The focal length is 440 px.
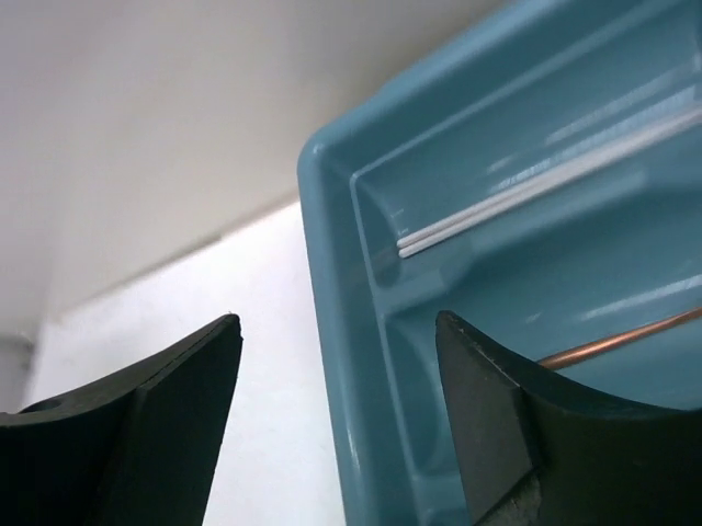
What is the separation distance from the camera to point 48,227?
0.458m

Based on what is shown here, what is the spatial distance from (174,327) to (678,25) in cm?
51.8

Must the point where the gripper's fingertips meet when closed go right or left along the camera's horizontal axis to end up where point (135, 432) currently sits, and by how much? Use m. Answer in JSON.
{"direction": "left", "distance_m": 0.034}

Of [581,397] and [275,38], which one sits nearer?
[581,397]

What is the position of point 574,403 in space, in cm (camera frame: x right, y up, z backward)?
(3.6, -2.2, -6.9)

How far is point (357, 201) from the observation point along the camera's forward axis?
1.102 feet

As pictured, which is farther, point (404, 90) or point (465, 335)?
point (404, 90)

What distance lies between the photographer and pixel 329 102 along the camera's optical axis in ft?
1.135

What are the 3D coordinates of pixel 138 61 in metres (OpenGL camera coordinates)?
(-0.146, 0.139, -0.292)

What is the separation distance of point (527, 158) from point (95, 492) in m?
0.311

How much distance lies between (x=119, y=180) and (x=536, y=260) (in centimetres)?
36.7

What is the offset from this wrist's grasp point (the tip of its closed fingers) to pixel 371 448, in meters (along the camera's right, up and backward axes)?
(0.015, -0.082, -0.090)

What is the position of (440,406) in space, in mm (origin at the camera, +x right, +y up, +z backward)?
(58, -94, -290)

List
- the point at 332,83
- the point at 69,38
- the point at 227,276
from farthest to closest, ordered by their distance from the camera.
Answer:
the point at 227,276 > the point at 332,83 > the point at 69,38

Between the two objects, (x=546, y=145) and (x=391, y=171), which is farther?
(x=391, y=171)

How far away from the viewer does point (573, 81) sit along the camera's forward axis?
28.1 cm

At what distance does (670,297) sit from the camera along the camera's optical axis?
0.779 ft

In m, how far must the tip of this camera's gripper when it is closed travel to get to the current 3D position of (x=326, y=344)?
0.119

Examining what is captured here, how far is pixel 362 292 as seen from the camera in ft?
0.966

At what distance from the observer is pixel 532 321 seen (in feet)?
0.884

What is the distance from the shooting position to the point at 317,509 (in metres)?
0.332

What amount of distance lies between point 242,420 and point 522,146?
1.094 ft

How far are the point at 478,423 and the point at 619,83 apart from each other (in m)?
0.275

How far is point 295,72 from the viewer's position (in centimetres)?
31.6

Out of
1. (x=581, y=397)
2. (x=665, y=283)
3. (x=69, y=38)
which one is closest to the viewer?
(x=581, y=397)

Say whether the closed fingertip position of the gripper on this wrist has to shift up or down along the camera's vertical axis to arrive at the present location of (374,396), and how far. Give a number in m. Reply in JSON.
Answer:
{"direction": "down", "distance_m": 0.059}
